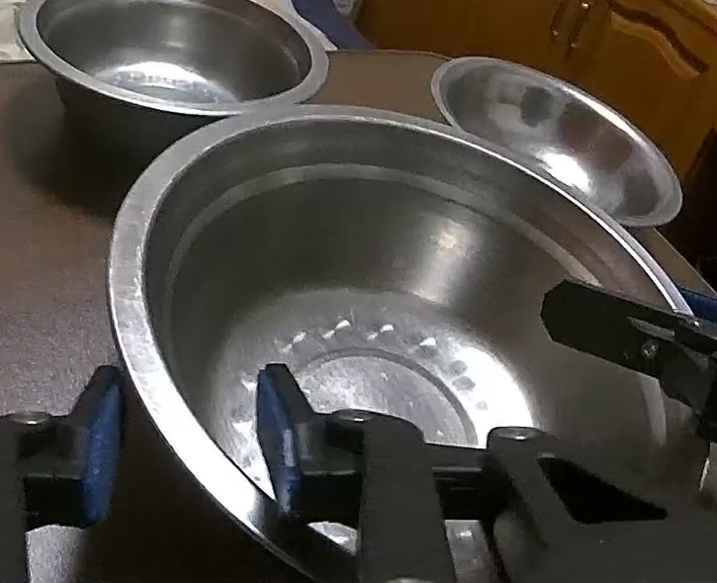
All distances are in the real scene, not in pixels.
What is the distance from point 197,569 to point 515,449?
0.11 m

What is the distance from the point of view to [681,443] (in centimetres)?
19.0

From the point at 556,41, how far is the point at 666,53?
0.920ft

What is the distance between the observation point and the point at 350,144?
23.2 cm

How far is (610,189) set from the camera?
359mm

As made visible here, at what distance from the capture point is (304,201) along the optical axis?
9.01 inches

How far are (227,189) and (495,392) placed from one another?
10.6cm

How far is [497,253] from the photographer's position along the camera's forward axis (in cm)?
24.5

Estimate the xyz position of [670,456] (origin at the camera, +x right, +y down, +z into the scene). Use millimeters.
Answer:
(89, 47, 190)

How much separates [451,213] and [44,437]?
17.2cm

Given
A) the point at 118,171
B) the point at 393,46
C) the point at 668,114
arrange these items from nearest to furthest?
the point at 118,171 → the point at 668,114 → the point at 393,46

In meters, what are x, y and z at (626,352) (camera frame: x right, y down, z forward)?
(0.078, 0.019, 0.202)

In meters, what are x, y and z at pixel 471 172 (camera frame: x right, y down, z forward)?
(0.038, -0.039, 0.243)

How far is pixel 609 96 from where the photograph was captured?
1.37m

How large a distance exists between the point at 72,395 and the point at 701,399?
0.554ft

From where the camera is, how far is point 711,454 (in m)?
0.18

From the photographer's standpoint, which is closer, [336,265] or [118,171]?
[336,265]

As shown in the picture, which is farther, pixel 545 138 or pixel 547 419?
pixel 545 138

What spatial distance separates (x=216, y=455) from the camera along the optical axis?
12.9cm

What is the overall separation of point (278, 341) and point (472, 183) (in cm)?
8.4

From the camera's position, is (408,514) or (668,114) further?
(668,114)

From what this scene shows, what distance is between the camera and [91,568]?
0.16 metres

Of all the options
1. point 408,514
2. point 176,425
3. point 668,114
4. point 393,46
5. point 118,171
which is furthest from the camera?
point 393,46
